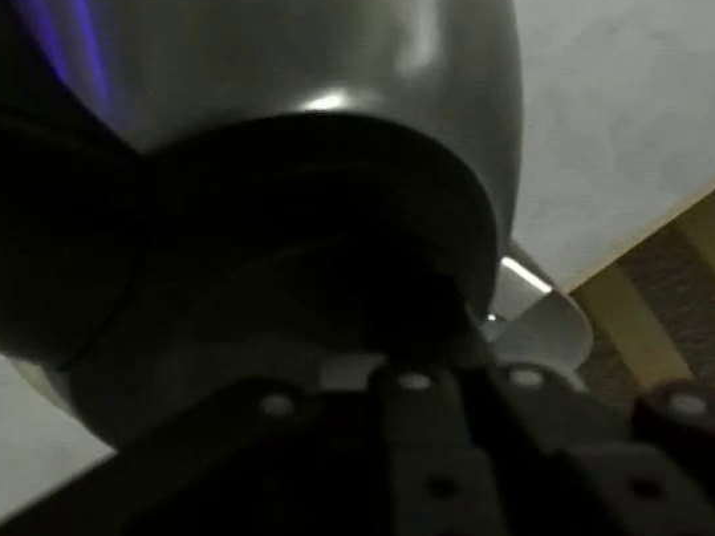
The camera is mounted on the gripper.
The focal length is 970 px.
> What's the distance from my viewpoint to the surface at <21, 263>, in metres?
0.145 metres from the camera.
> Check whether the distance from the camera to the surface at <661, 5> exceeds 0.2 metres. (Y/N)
Y
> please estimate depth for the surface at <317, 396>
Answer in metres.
It's 0.128 metres away.
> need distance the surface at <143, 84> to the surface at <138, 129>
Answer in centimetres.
I get 0.7 centimetres.
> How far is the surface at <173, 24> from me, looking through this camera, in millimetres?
147 millimetres or so.
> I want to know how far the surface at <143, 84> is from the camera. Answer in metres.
It's 0.145 metres away.
